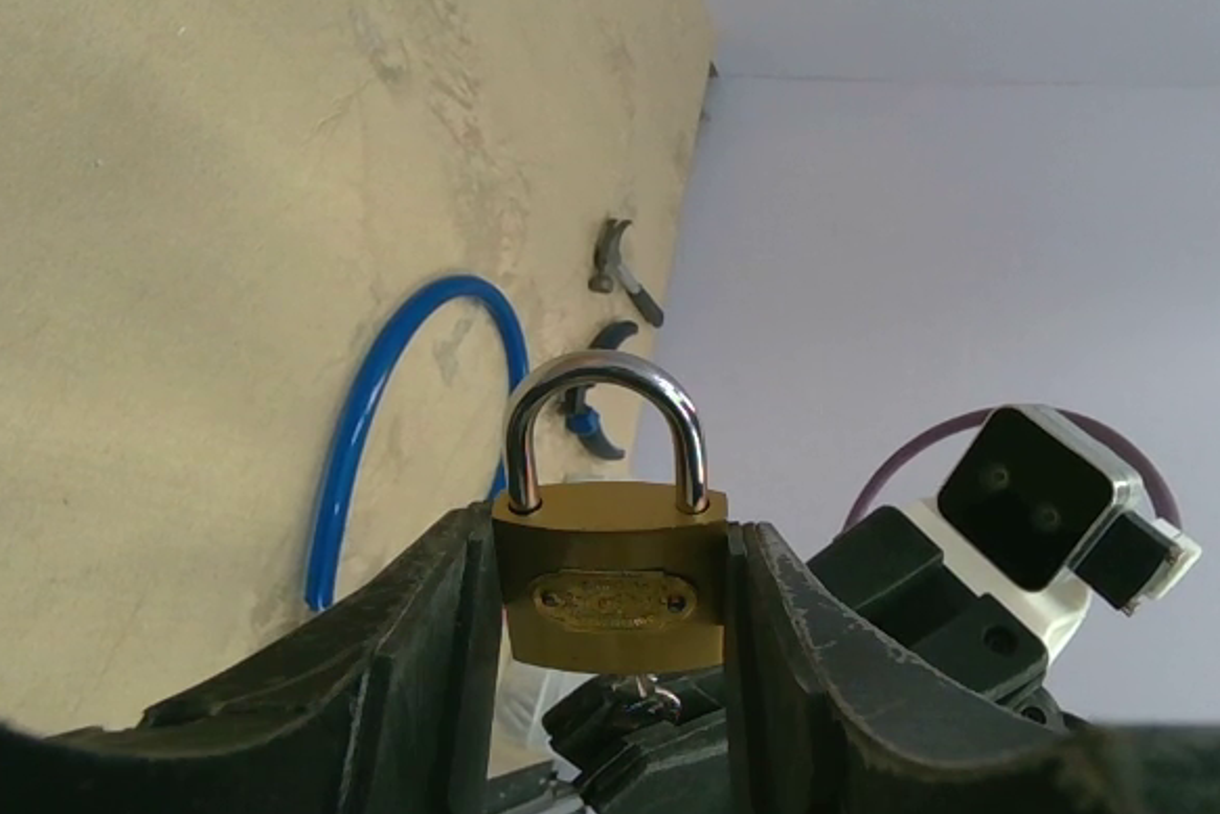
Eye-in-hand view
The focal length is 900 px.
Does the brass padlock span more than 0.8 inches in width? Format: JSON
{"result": true}
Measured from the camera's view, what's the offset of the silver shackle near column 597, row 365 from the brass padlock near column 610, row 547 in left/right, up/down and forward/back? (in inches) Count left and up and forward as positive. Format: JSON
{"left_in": 0.1, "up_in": 1.0, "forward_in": -0.1}
